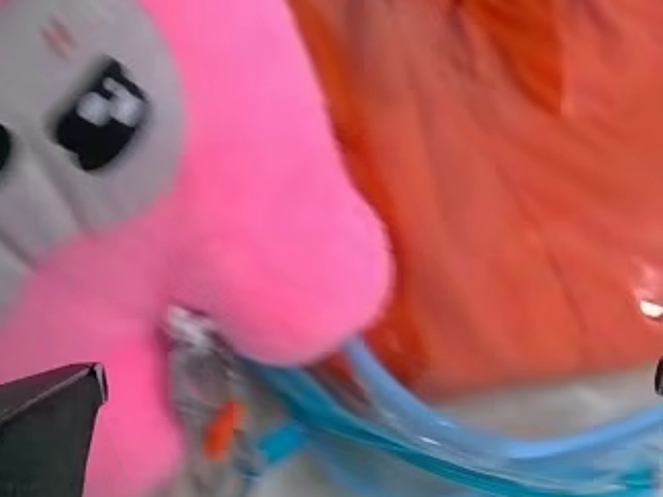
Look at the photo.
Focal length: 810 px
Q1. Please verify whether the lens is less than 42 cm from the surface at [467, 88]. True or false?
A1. true

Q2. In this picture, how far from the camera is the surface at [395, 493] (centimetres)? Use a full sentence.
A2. The range from the camera to the surface at [395, 493] is 17.1 cm.

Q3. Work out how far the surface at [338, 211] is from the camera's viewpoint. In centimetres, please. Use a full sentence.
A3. The depth of the surface at [338, 211] is 14.4 cm.

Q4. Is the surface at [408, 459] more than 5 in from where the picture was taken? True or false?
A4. true

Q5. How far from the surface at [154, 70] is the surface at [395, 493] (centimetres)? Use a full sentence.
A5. The distance of the surface at [395, 493] from the surface at [154, 70] is about 10.0 cm.

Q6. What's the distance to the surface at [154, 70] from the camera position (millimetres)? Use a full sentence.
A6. Measured from the camera, the surface at [154, 70] is 127 mm away.

